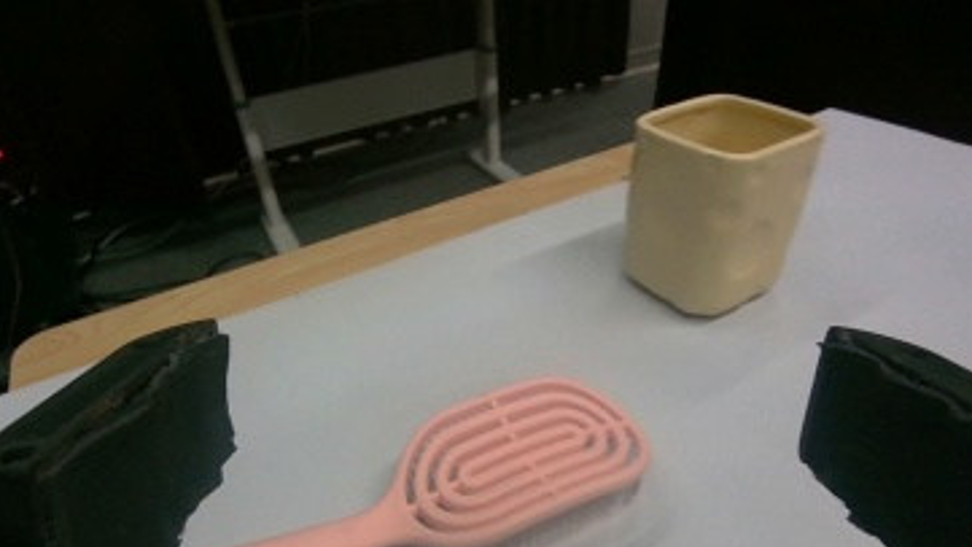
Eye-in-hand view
Looking through the camera, the beige cup is about 33 cm away.
The beige cup has a width of 10 cm.
